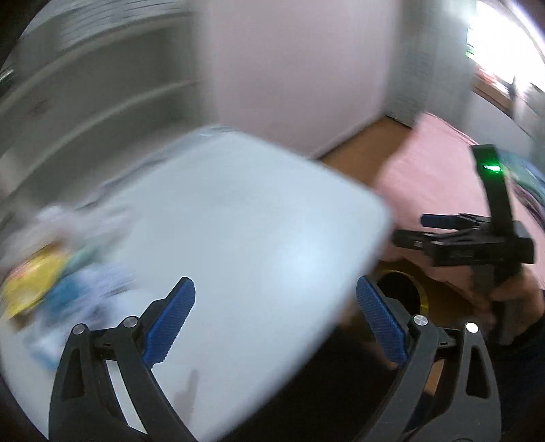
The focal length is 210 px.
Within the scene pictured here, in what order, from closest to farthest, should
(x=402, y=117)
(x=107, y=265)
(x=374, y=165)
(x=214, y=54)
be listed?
(x=107, y=265) → (x=214, y=54) → (x=374, y=165) → (x=402, y=117)

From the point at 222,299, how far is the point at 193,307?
0.033m

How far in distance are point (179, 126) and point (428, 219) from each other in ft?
1.987

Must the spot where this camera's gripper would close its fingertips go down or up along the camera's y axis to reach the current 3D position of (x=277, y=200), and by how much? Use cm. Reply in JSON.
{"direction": "up", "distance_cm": 6.5}

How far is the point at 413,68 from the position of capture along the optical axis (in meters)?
1.572

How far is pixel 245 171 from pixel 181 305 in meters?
0.289

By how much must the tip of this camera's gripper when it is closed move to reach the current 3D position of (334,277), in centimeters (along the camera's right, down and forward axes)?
(6.9, 2.8, 9.1)

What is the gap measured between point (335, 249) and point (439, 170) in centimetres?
96.3

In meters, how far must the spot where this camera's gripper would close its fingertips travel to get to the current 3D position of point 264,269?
0.102

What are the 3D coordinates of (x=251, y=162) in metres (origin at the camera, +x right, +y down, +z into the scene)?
(-0.039, -0.107, 0.366)

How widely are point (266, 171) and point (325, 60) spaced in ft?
3.099

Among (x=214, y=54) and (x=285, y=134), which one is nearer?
(x=214, y=54)

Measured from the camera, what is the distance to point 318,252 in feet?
0.799

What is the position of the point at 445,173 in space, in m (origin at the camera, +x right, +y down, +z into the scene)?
(0.862, -0.243, 0.766)

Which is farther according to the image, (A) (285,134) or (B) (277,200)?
(A) (285,134)

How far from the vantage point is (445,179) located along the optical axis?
72.6 centimetres

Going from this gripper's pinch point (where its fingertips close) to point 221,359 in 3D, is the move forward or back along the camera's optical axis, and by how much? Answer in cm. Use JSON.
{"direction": "forward", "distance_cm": 3.3}

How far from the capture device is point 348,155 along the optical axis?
1533 millimetres

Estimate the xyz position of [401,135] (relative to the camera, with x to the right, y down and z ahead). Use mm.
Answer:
(1469, -988, 1942)

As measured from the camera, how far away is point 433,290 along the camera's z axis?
2.543 ft

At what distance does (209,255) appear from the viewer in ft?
0.791

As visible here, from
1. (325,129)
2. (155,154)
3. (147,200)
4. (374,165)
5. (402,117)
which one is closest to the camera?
(147,200)

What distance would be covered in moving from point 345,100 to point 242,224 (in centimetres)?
138.8

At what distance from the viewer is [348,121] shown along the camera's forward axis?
1.431m

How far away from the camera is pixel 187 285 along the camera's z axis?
0.324ft

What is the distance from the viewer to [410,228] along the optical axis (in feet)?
1.909

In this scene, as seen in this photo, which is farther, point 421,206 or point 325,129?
point 325,129
